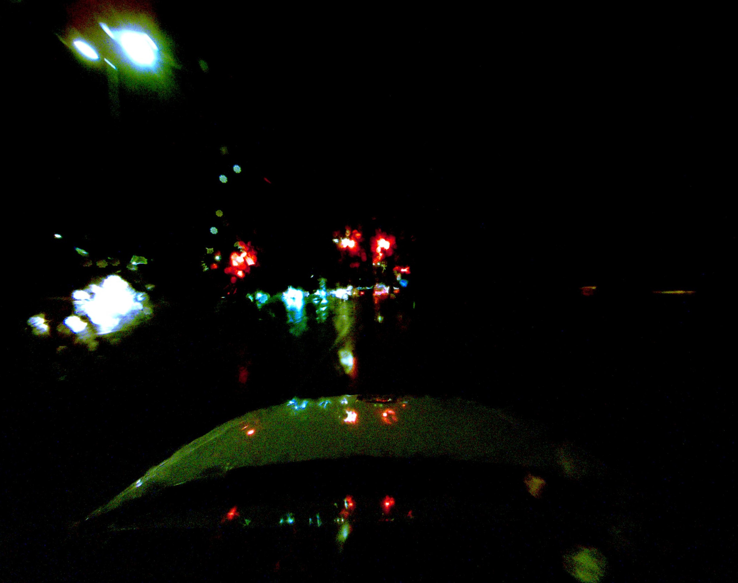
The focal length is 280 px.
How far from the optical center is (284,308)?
71.5 feet

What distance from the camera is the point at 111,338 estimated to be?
319 inches

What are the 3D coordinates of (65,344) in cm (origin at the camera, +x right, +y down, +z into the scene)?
(-795, 140, 711)

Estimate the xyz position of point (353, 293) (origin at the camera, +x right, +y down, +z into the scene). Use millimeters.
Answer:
(-2964, 486, 40369)

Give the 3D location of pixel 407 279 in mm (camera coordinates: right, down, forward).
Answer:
(3475, -1048, 28682)

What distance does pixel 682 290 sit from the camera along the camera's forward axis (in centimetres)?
282

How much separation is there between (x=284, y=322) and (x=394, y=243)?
59.4 ft

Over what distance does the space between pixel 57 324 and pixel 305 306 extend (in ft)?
84.1

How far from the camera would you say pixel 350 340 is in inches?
320

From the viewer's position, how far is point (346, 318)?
14.5 m

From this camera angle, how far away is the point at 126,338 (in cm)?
819

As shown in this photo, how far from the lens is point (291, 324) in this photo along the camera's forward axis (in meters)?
11.9

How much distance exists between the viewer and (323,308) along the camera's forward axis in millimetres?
38206

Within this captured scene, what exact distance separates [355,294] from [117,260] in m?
32.0

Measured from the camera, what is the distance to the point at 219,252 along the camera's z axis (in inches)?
1763
